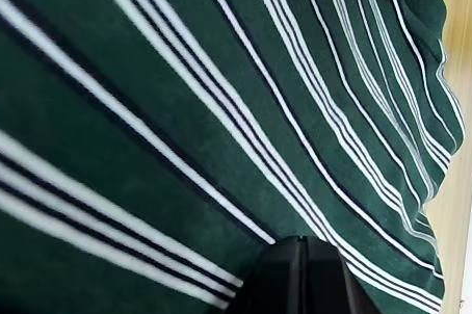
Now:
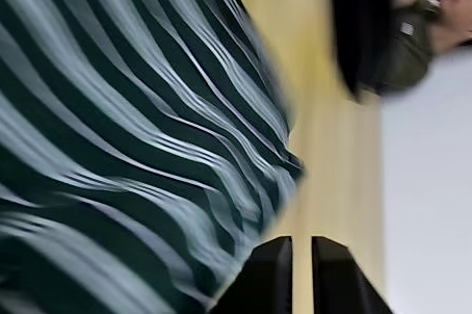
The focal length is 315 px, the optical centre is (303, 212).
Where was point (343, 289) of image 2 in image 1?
on the gripper
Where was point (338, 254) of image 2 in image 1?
on the gripper
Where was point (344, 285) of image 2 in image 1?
on the gripper
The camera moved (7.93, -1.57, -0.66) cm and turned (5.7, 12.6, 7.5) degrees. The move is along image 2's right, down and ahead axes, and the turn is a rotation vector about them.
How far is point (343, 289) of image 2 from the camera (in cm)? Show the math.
Same point in image 1: it moves with the camera, so can't triangulate
Estimated depth ~ 6.8 cm
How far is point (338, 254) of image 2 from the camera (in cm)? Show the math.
Same point in image 1: it moves with the camera, so can't triangulate
Estimated depth ~ 7.7 cm
